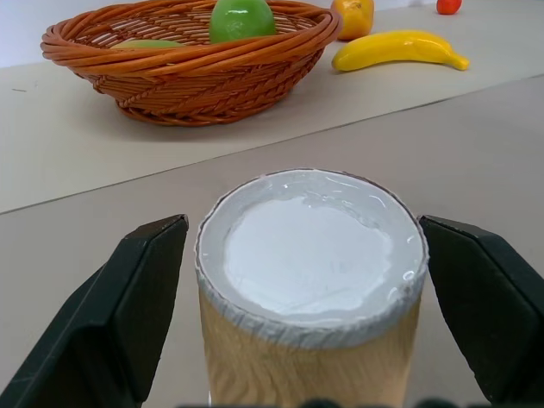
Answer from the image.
What's the depth to the lone paper cup near 311,295?
Options: 11.1 centimeters | 6.7 centimeters
Answer: 6.7 centimeters
Is the spot at 4,274 or the spot at 84,38 the nearer one?
Options: the spot at 4,274 | the spot at 84,38
Answer: the spot at 4,274
How much extra depth does the spot at 419,130 have over the spot at 384,318?
Options: 22.2 centimeters | 14.4 centimeters | 9.4 centimeters | 6.1 centimeters
Answer: 22.2 centimeters
Along the viewing direction, how far away is the spot at 470,228?
Options: 8.1 centimeters | 16.7 centimeters | 3.9 centimeters
Answer: 8.1 centimeters
camera to the spot at 146,141 distance pls
Options: 29.2 centimeters | 19.3 centimeters | 12.8 centimeters
Answer: 29.2 centimeters
If I'm looking through this camera, how far away is the spot at 133,105?
Options: 19.4 centimeters | 29.3 centimeters
Answer: 29.3 centimeters
Straight-line distance, the lone paper cup near 311,295 to the spot at 133,105?
Options: 28.0 centimeters | 12.7 centimeters | 61.5 centimeters | 5.8 centimeters
Answer: 28.0 centimeters
